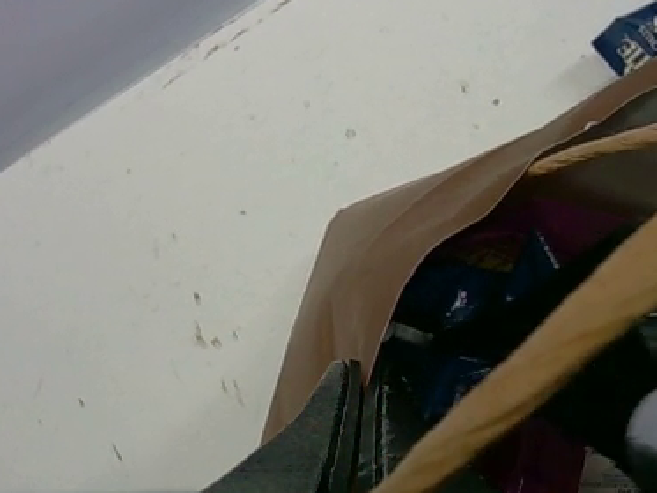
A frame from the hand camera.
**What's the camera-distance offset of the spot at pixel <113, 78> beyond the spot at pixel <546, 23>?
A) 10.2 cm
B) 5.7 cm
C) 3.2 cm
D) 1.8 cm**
A

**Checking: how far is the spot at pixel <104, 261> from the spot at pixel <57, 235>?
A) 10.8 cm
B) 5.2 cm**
B

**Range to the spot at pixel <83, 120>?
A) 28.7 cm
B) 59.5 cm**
B

